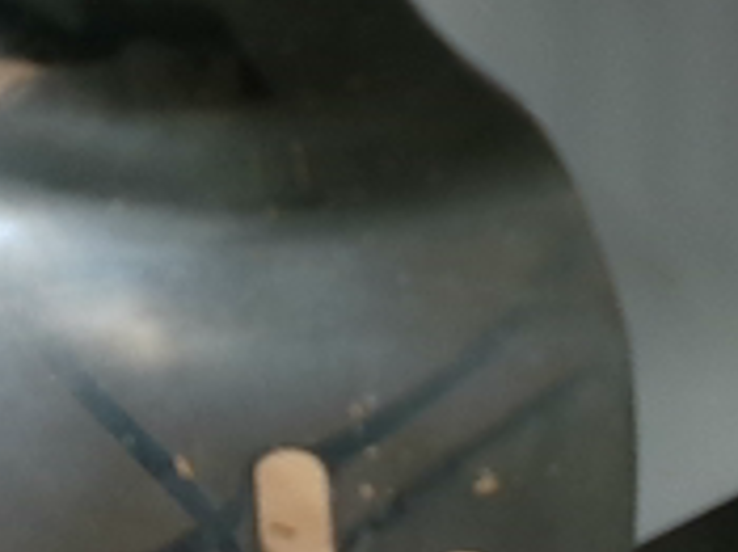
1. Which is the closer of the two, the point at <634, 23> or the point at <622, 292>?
The point at <634, 23>
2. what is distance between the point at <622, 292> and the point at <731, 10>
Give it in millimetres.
51 mm
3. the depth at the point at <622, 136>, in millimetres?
185 mm
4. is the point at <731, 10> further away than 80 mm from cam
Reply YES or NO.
YES
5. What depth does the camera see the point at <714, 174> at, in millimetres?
188 mm
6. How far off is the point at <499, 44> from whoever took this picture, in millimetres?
177 mm
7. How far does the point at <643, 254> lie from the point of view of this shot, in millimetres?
198 mm
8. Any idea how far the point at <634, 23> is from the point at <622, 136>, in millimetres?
18 mm
